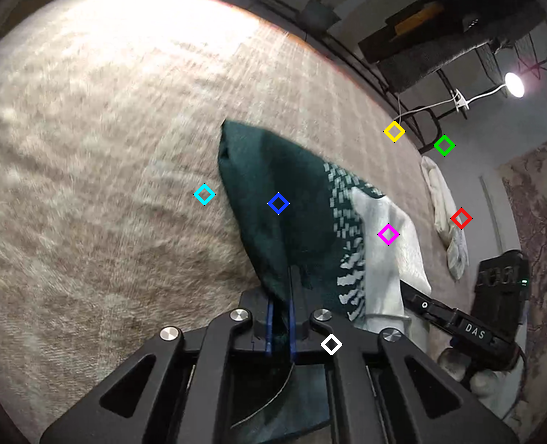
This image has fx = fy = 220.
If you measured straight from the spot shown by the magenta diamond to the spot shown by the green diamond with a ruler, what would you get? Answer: 1.518 meters
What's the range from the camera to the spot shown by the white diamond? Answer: 0.071 meters
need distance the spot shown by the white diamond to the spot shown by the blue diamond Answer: 0.095 meters
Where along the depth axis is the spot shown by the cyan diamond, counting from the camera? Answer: 0.125 meters
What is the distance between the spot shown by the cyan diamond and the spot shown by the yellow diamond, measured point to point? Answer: 0.404 meters
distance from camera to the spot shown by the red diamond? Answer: 0.953 meters
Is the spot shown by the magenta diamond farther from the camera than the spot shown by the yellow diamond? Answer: No
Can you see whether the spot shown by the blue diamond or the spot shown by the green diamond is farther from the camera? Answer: The spot shown by the green diamond
